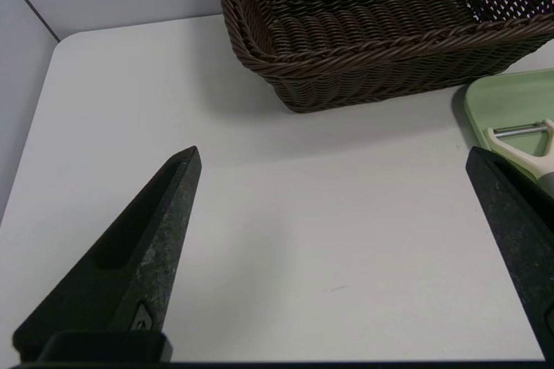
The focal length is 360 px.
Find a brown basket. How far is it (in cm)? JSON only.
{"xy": [338, 52], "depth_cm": 25.5}
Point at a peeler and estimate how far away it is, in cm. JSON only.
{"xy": [539, 165], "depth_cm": 29.6}
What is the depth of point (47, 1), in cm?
39.3
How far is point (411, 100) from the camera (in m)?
0.353
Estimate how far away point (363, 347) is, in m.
0.249
